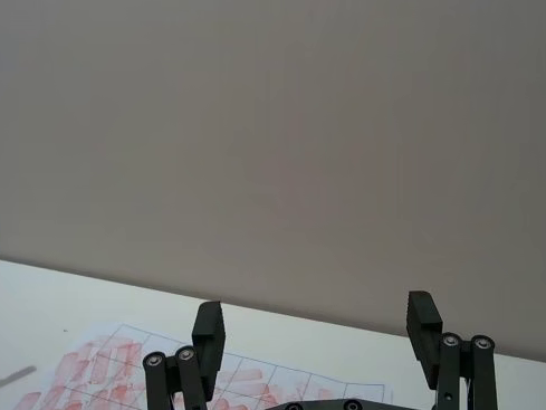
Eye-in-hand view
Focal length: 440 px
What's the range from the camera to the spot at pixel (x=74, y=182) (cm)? 48.5 centimetres
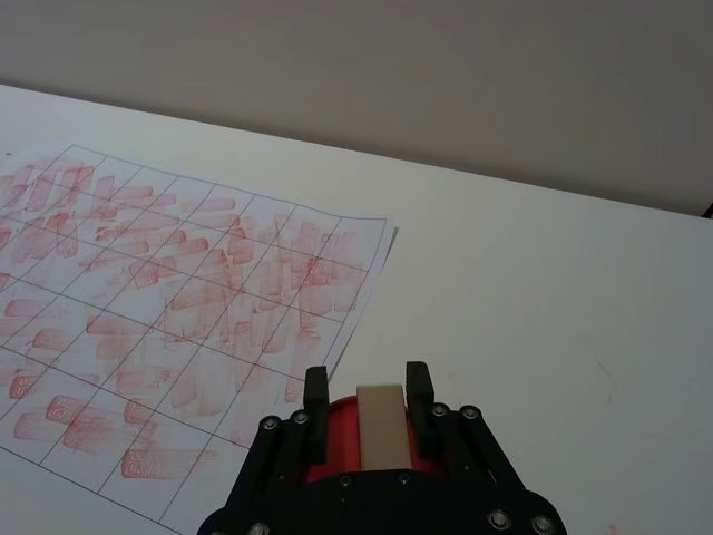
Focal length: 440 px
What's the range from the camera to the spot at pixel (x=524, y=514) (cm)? 9.9 centimetres
